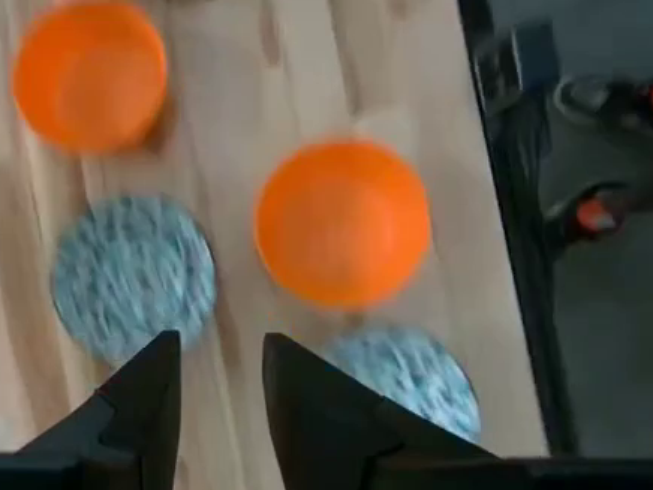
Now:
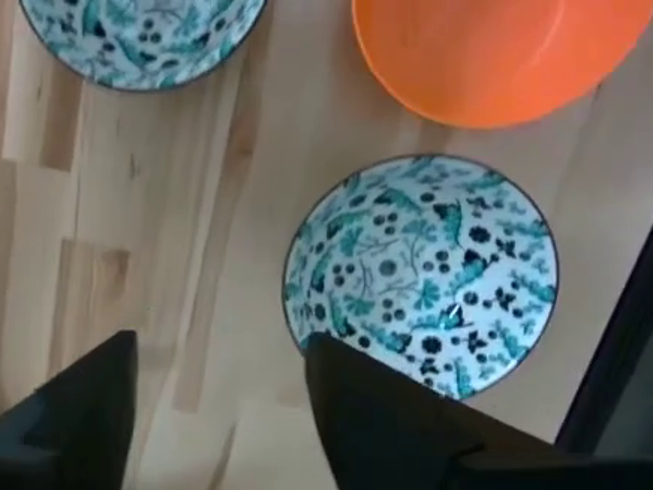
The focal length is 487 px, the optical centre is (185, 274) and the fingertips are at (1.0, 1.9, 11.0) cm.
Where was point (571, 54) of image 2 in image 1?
[405, 242]
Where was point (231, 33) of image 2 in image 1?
[201, 302]
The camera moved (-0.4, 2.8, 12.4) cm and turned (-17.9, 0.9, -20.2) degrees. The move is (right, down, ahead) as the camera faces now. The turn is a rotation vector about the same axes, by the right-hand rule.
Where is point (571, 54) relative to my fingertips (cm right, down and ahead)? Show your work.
Match in image 1: (405, 242)
Lens distortion: small
With the camera's turn undone = (405, 242) rotated by (17.9, -0.9, 20.2) degrees = (430, 168)
Disparity in x = 430 - 571 = -141 px
Pixels from centre = 430 - 185 = 245 px
Depth = (focal length · move right - pixels from centre · move ahead) / disparity = (487 · (-0.4) - 245 · 12.4) / (-141) = (-194.8 - 3038) / (-141) = -3232.8 / (-141) = 22.9 cm
Right of the camera ≈ 18.4 cm
Down from the camera ≈ -10.5 cm
Offset = (right, down, depth) - fingertips = (18.4, -10.5, 22.9) - (1.0, 1.9, 11.0) = (17.4, -12.4, 11.9) cm
Between the fingers? no
